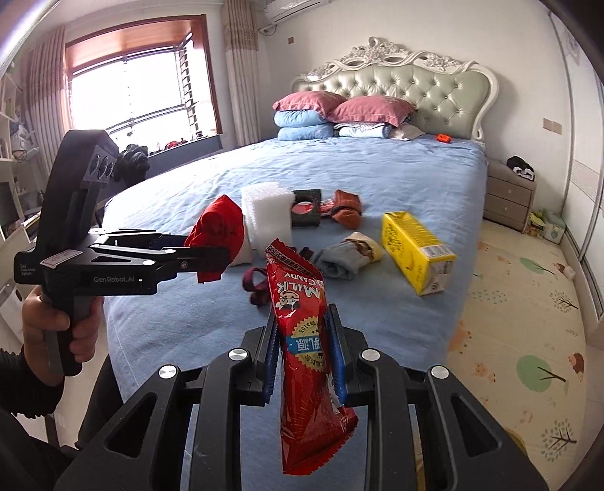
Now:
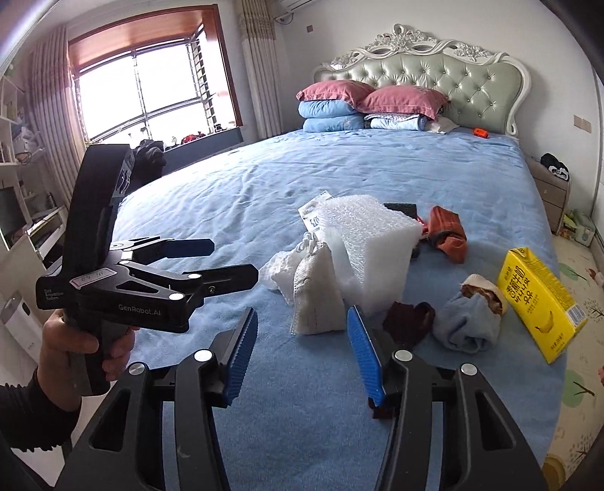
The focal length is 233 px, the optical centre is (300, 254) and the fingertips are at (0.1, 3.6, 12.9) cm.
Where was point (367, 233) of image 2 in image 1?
[255, 198]
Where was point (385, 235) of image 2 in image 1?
[266, 198]
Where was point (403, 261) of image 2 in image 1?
[284, 218]
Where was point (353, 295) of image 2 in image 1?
[255, 244]
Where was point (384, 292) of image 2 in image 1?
[273, 239]
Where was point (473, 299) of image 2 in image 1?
[341, 243]
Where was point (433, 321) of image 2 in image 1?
[310, 257]
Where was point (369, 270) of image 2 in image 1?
[259, 224]
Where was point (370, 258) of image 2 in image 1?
[258, 215]
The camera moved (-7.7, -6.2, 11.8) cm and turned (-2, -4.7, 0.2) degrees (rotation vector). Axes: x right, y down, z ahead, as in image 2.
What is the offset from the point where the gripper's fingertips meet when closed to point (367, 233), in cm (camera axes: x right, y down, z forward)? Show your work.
Same point in image 1: (255, 198)
Lens distortion: small
With the camera's turn undone = (255, 198) rotated by (2, 4.7, -0.2) degrees = (274, 190)
Parallax in x = 274 - 367 = -93 px
Pixels from centre = 274 - 300 = -26 px
Depth = (focal length * move right - pixels from centre * move ahead) / parallax = (233 * (-7.7) - (-26) * 11.8) / (-93) = (-1794.1 - (-306.8)) / (-93) = -1487.3 / (-93) = 16.0 cm
Right of the camera = (x - centre x) * depth / focal length = (367 - 300) * 16.0 / 233 = 4.6 cm
Down from the camera = (y - centre y) * depth / focal length = (233 - 254) * 16.0 / 233 = -1.4 cm
From the fingertips = (right, down, depth) - fingertips = (4.6, -1.4, 16.0) - (0.1, 3.6, 12.9) = (4.5, -5.0, 3.1) cm
If I closed now, would that point be between the fingertips? no
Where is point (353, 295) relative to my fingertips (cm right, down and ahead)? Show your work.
Same point in image 1: (255, 244)
Lens distortion: small
With the camera's turn undone = (255, 244) rotated by (2, 4.7, -0.2) degrees = (274, 236)
Parallax in x = 274 - 353 = -79 px
Pixels from centre = 274 - 300 = -26 px
Depth = (focal length * move right - pixels from centre * move ahead) / parallax = (233 * (-7.7) - (-26) * 11.8) / (-79) = (-1794.1 - (-306.8)) / (-79) = -1487.3 / (-79) = 18.8 cm
Right of the camera ~ 4.4 cm
Down from the camera ~ 3.5 cm
From the fingertips = (right, down, depth) - fingertips = (4.4, 3.5, 18.8) - (0.1, 3.6, 12.9) = (4.3, -0.1, 5.9) cm
If I closed now, would that point be between the fingertips? no
